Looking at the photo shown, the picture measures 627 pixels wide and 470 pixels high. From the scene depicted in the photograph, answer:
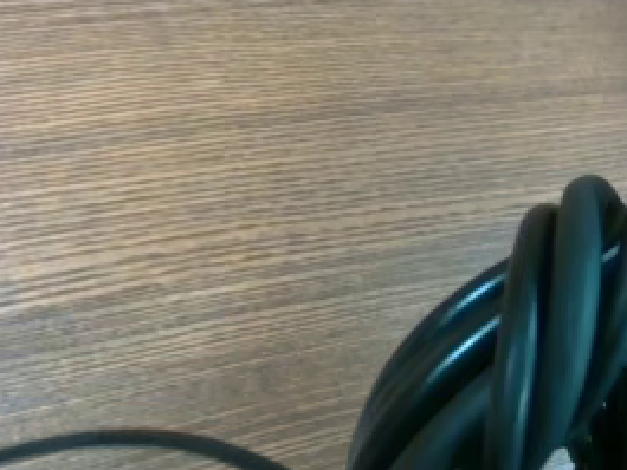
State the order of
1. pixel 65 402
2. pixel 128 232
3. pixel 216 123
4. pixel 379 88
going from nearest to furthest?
pixel 65 402, pixel 128 232, pixel 216 123, pixel 379 88

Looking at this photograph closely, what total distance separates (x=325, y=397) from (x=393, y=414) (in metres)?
0.173

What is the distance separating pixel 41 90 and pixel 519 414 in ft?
0.768

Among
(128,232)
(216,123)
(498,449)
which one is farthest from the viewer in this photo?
(216,123)

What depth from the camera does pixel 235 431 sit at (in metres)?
0.249

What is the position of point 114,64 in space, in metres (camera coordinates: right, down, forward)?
(-0.069, -0.059, 0.283)

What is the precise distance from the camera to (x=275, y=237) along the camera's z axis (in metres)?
0.275

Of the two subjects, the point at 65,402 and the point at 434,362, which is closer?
the point at 434,362

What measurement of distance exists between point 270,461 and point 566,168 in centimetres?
17.0

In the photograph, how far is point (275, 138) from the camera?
288 mm

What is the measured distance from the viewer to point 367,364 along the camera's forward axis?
0.874 ft

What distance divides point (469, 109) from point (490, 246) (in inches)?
2.31

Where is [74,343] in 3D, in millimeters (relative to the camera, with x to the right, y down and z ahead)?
(-75, 35, 247)

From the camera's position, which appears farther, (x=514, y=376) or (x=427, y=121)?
(x=427, y=121)

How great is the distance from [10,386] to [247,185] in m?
0.102

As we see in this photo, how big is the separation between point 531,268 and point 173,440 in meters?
0.180

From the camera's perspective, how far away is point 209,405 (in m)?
0.249

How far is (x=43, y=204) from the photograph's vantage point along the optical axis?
0.260 metres

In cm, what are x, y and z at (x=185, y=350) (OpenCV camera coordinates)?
(-4.1, 3.8, 25.4)

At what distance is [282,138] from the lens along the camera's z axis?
0.289 m

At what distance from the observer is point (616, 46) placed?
0.344 m

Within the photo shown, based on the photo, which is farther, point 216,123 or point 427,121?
point 427,121

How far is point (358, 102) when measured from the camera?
0.301 m
